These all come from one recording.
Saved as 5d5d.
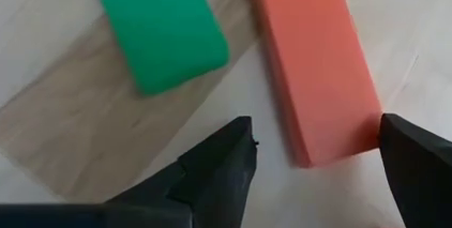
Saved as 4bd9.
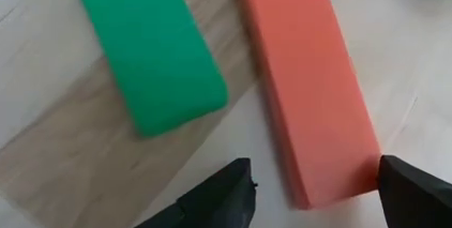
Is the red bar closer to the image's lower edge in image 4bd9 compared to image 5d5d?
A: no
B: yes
B
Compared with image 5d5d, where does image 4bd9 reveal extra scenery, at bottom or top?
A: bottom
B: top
B
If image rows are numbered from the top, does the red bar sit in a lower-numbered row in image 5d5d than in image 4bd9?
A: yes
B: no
A
